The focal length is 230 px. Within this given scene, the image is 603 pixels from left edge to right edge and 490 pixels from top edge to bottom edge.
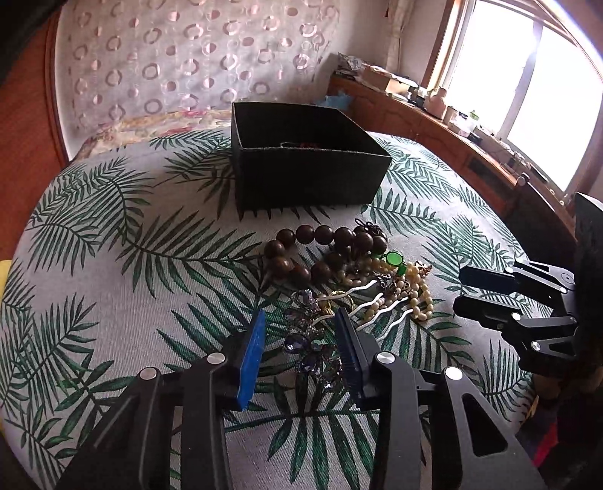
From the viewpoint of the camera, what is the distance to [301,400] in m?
0.106

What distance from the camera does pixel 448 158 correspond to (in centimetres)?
108.0

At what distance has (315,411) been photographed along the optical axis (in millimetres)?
103

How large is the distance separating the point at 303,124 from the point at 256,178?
13.9 cm

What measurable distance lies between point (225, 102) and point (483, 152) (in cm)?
199.6

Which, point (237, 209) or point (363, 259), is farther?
point (237, 209)

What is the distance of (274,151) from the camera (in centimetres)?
14.7

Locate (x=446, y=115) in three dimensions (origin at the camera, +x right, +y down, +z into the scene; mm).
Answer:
(1008, -977, 1147)

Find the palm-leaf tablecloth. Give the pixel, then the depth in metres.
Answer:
(112, 264), 0.129 metres

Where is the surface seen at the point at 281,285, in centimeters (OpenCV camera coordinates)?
(-1.2, 1.8, 14.8)

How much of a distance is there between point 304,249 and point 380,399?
0.122 meters

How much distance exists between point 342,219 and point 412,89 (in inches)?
76.11

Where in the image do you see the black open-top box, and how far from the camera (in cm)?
[301,166], 16.2 cm

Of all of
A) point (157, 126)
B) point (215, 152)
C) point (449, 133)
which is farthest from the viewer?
point (449, 133)

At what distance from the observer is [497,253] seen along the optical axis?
23.1cm

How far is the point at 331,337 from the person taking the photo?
0.389 feet

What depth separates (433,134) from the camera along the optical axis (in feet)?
3.644

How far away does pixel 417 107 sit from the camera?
127.5 cm
